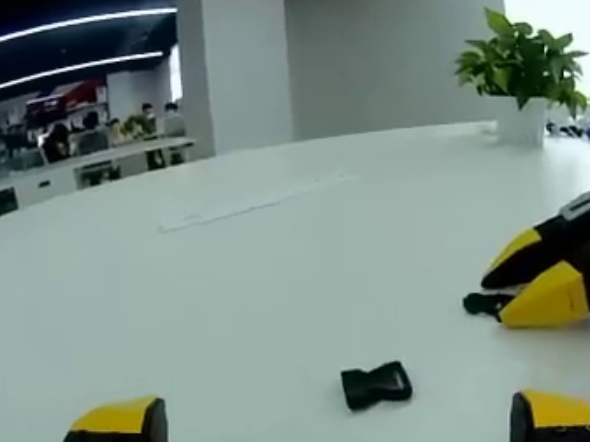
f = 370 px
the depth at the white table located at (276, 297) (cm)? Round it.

It's 25 centimeters away.

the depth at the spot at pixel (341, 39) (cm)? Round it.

It's 330 centimeters away.

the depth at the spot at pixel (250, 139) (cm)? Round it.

It's 299 centimeters away.

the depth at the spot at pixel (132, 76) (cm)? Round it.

It's 505 centimeters away.

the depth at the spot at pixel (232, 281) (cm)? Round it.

It's 28 centimeters away.

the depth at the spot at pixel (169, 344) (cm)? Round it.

It's 20 centimeters away.

